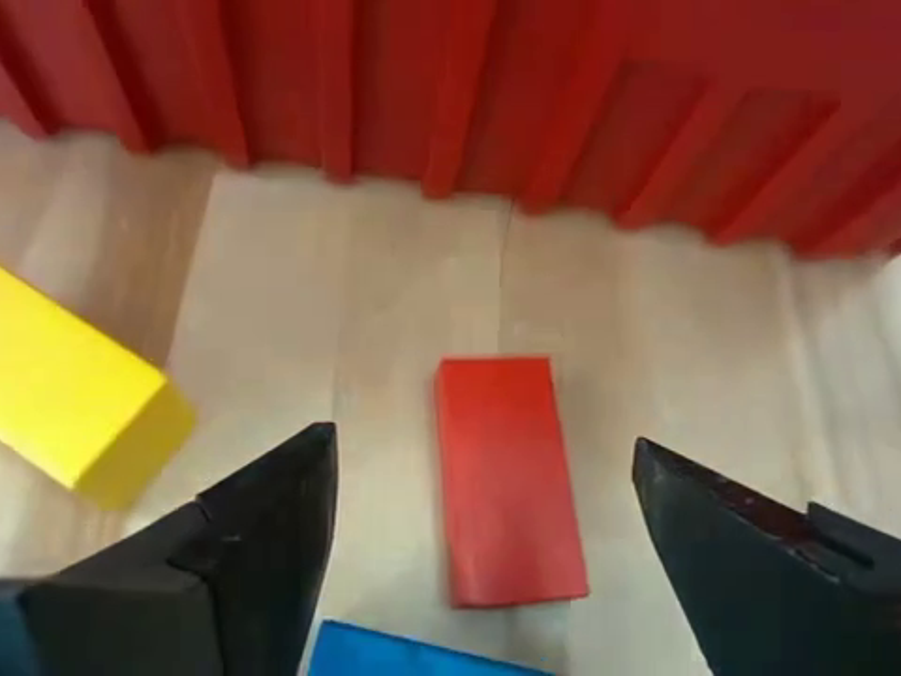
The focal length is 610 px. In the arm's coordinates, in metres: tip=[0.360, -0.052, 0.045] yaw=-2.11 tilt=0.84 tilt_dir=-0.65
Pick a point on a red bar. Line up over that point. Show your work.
Red bar: pixel (505, 477)
Where the gripper would land: (449, 502)
Offset right in the picture ≈ 0.014 m
Offset up in the picture ≈ 0.006 m
Picture right, in the arm's axes = (cos(yaw), sin(yaw)) = (cos(-2.11), sin(-2.11)) = (-0.513, -0.858)
Picture up, in the arm's axes = (-sin(yaw), cos(yaw)) = (0.858, -0.513)
Move = offset right · picture right + offset up · picture up = 0.014 · (-0.513, -0.858) + 0.006 · (0.858, -0.513) = (-0.002, -0.015) m
Goal = tip + move = (0.360, -0.052) + (-0.002, -0.015) = (0.358, -0.067) m
Distance to move = √((-0.002)² + (-0.015)²) = 0.015 m
Lined up already (within 0.02 m)? 0.015 < 0.02, so yes
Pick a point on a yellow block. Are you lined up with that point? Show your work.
Yellow block: pixel (23, 376)
Where the gripper would land: (449, 502)
Offset right in the picture ≈ -0.095 m
Offset up in the picture ≈ 0.021 m
Picture right, in the arm's axes = (cos(yaw), sin(yaw)) = (cos(-2.11), sin(-2.11)) = (-0.513, -0.858)
Picture up, in the arm's axes = (-sin(yaw), cos(yaw)) = (0.858, -0.513)
Move = offset right · picture right + offset up · picture up = -0.095 · (-0.513, -0.858) + 0.021 · (0.858, -0.513) = (0.067, 0.071) m
Goal = tip + move = (0.360, -0.052) + (0.067, 0.071) = (0.427, 0.019) m
Distance to move = √(0.067² + 0.071²) = 0.098 m
Lined up (within 0.02 m)? 0.098 ≥ 0.02, so no
